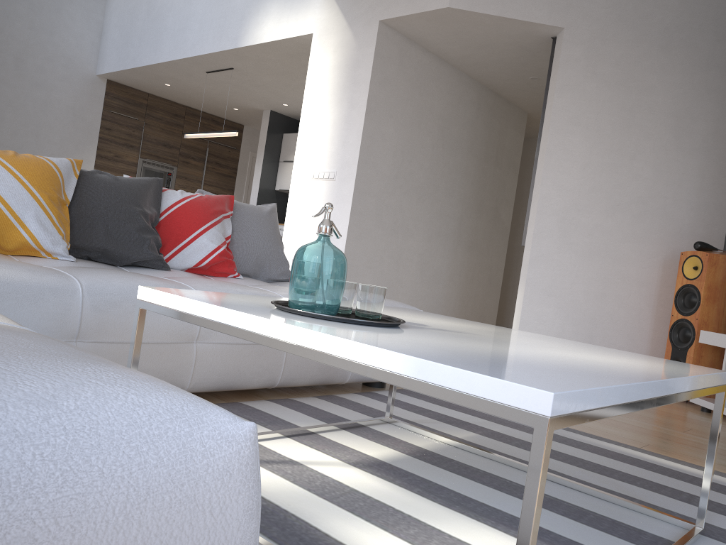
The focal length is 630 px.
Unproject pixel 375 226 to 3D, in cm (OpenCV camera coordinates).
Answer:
(10, -38, 517)

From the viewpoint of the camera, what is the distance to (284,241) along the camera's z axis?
540cm

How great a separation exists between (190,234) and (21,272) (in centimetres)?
108

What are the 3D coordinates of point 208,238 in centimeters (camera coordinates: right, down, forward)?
(-70, -15, 285)

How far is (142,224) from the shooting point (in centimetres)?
259

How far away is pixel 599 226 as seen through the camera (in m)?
4.58

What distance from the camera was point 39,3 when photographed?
7.49 m

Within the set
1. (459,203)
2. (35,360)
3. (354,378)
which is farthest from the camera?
(459,203)

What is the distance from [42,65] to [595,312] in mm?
6918

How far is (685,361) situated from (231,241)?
10.2ft

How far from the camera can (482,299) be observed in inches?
259

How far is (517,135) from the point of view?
6.73 meters

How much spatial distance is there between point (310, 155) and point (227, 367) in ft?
10.9

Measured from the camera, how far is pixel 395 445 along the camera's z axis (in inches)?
81.2

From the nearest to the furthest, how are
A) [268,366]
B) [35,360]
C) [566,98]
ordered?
1. [35,360]
2. [268,366]
3. [566,98]

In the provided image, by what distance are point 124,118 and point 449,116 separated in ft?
15.9

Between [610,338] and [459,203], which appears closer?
[610,338]

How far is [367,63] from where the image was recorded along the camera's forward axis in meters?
4.96

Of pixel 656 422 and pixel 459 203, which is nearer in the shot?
pixel 656 422

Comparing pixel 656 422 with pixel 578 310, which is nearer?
pixel 656 422

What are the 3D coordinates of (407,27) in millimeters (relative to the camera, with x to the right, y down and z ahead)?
(350, -1937, 4972)

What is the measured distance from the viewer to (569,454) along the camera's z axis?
2.28 m

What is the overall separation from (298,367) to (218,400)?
34 cm
